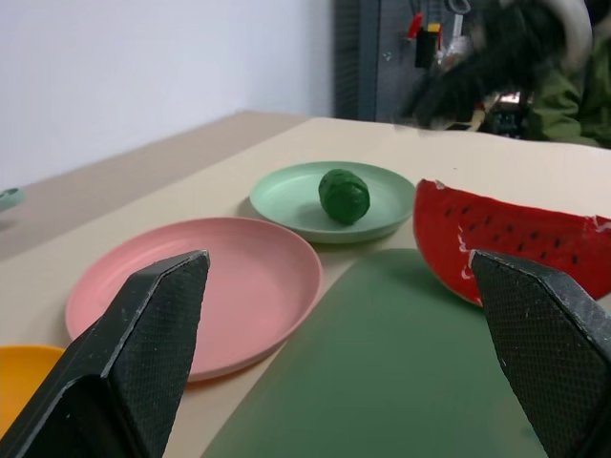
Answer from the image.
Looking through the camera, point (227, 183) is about 53cm away.
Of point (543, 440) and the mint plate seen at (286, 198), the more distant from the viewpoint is the mint plate seen at (286, 198).
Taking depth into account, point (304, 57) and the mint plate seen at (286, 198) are 78cm apart.
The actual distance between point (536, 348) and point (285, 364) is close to 19cm.
